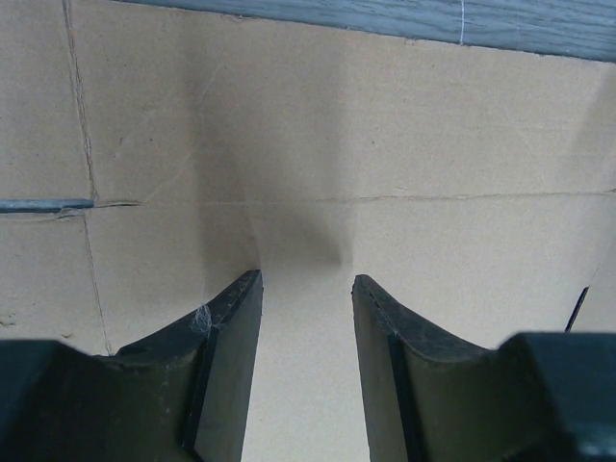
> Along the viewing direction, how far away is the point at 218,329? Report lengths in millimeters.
87mm.
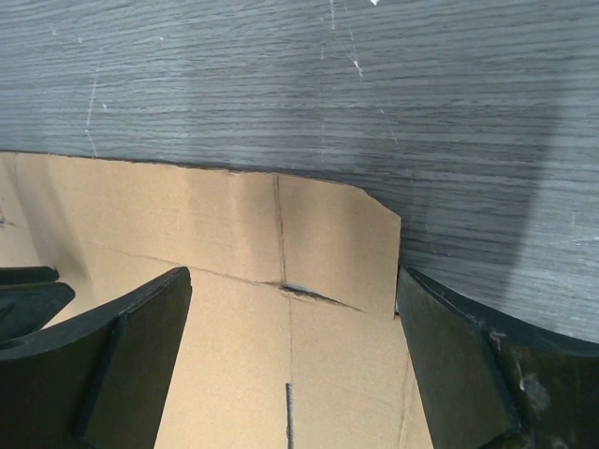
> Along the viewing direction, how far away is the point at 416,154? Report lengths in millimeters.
137mm.
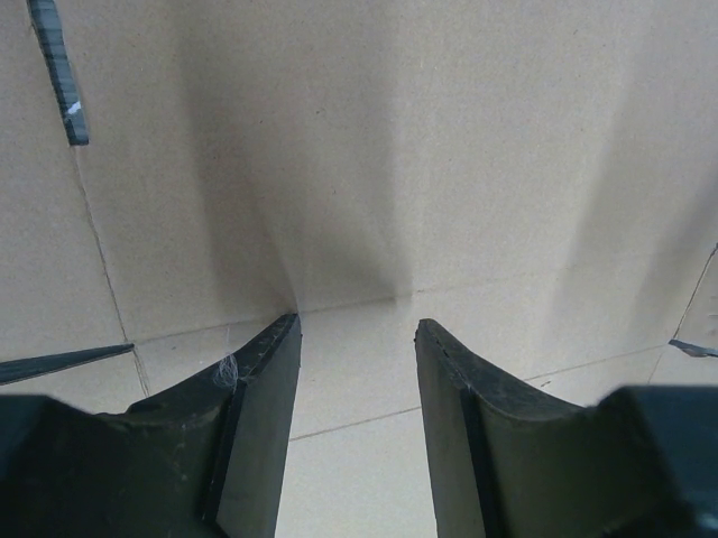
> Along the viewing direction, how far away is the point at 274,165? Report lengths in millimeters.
122mm.
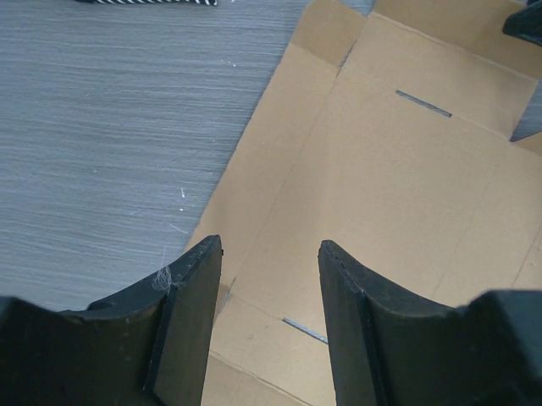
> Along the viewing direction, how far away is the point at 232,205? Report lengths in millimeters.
342mm.
